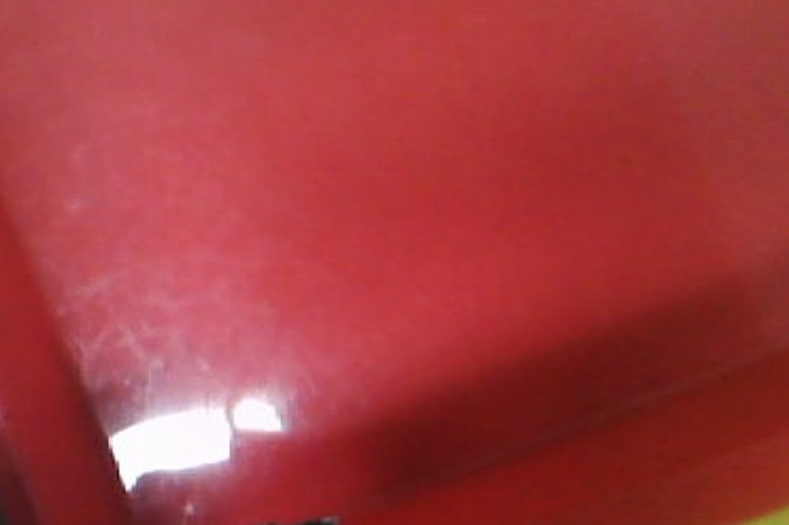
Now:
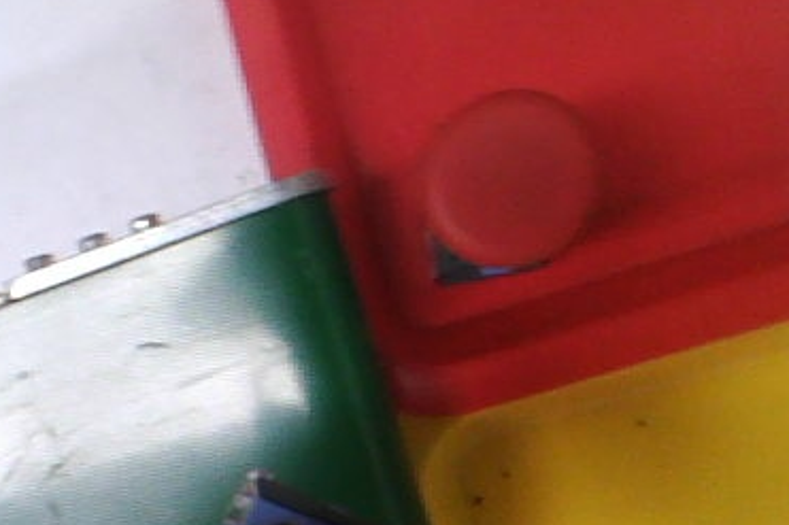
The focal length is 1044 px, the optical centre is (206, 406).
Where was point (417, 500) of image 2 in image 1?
out of view
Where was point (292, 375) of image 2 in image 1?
out of view
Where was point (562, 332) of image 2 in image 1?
out of view
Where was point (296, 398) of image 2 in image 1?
out of view
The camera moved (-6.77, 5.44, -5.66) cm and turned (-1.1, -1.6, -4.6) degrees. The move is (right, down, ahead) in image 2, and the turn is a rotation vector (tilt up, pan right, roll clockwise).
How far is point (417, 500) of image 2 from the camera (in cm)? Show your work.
In image 1: out of view, so can't triangulate
Depth ≈ 24.7 cm
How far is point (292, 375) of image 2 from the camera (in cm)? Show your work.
In image 1: out of view, so can't triangulate
Depth ≈ 24.2 cm
